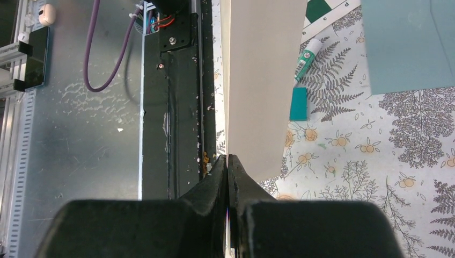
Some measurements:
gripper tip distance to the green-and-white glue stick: 27.9 centimetres.
